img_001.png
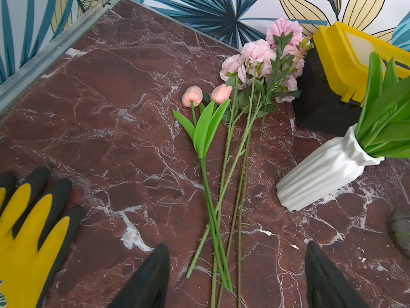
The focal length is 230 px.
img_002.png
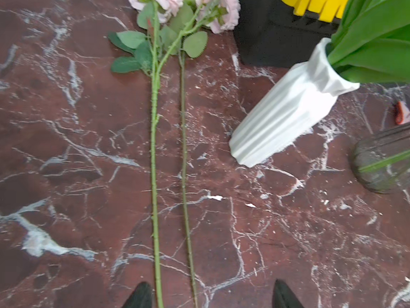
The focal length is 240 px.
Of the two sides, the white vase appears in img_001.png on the right.
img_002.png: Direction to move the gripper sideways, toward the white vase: right.
